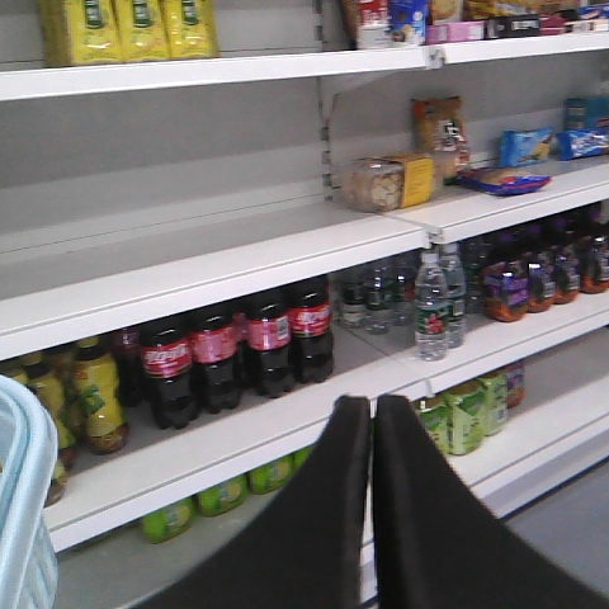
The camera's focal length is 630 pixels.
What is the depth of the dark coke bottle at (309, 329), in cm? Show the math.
Physical size ≈ 7.4 cm
Opposite edges: (291, 331), (330, 328)
Apparent size = sqrt((330 - 291)^2 + (331 - 328)^2) = 39 px
Distance from the camera = focal length * physical size / apparent size = 630 * 7.4 / 39 = 119.5 cm
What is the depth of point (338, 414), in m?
0.107
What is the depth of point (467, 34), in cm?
111.3
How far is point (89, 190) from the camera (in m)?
1.093
